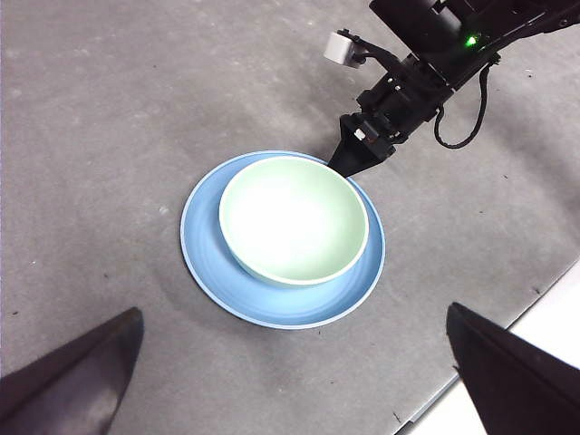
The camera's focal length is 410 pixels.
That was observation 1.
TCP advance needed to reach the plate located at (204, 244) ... 25 centimetres
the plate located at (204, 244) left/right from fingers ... 9 centimetres to the left
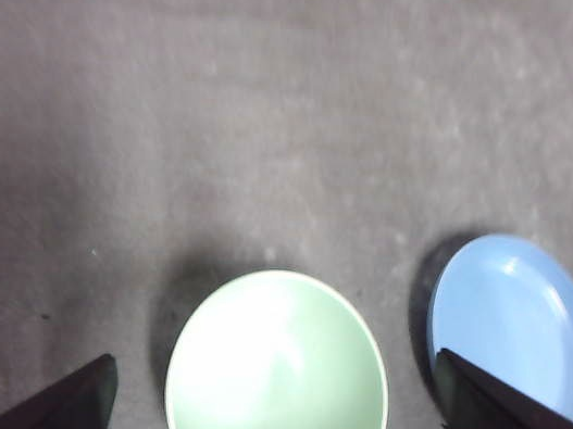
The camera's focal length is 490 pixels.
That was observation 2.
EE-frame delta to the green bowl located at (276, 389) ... 0 centimetres to the left / 14 centimetres down / 17 centimetres forward
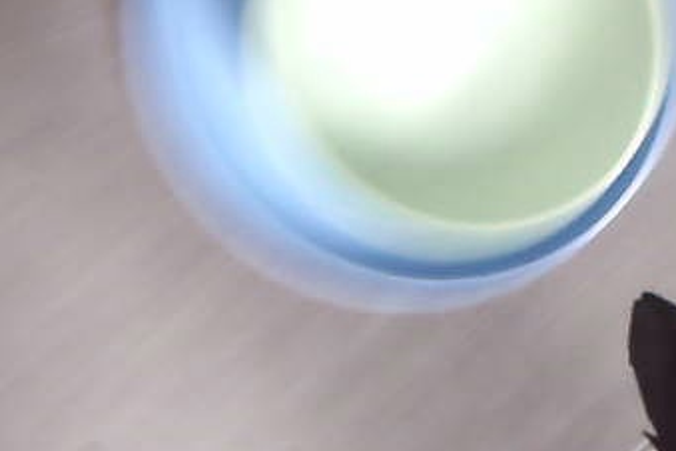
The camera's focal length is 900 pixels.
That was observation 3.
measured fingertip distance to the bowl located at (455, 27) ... 24 centimetres
